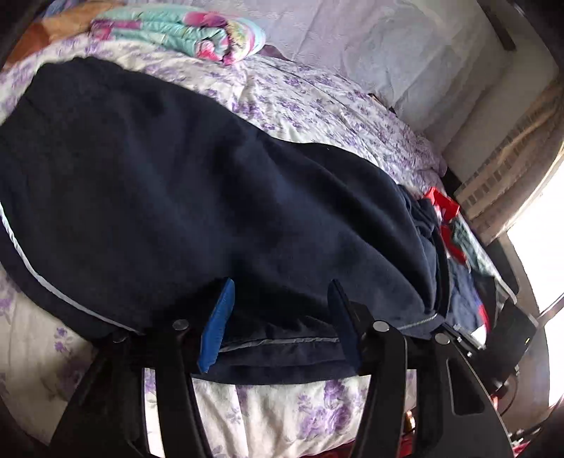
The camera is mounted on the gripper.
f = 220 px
Checking the point at (324, 265) against the point at (136, 337), the farther from the camera turns out to be the point at (324, 265).
Checking the point at (206, 204) against the point at (377, 78), the farther from the camera turns out to be the point at (377, 78).
Checking the point at (299, 376) against the point at (462, 262), the farther from the camera turns out to be the point at (462, 262).
Seen from the camera, the point at (238, 271) lies at a depth of 0.114 metres.
The point at (238, 271) and the point at (299, 376) sit about 0.069 metres from each other.
A string stretched from the point at (136, 337) to the point at (206, 204) would measure 0.078 metres.
